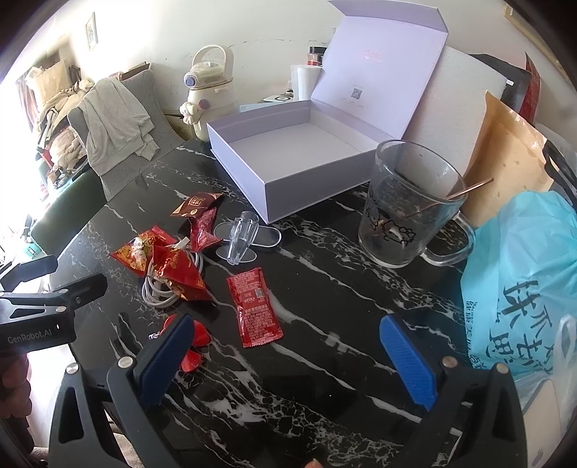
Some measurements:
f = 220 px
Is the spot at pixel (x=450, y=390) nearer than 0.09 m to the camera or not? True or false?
True
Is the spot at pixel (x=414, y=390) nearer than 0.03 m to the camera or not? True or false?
False
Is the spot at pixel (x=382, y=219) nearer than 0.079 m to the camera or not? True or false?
False
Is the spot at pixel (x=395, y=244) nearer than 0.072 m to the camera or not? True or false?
False
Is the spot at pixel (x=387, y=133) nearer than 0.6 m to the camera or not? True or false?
True
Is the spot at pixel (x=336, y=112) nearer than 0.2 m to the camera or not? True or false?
False
